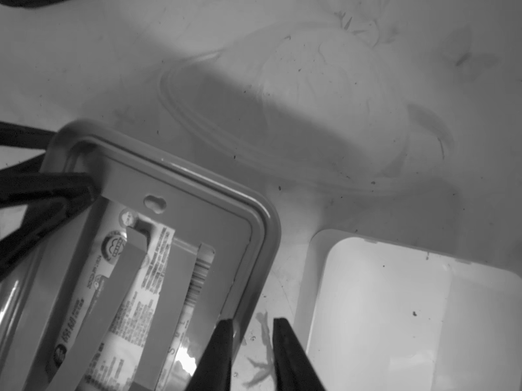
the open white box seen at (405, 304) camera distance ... 19.9 cm
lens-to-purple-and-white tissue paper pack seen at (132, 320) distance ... 12.2 cm
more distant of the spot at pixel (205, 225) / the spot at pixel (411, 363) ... The spot at pixel (411, 363)
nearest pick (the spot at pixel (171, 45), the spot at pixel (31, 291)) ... The spot at pixel (31, 291)
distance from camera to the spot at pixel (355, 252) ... 20.3 cm
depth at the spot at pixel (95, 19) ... 22.5 cm
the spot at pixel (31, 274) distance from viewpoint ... 11.0 cm
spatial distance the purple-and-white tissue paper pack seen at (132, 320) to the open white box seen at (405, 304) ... 21.6 cm
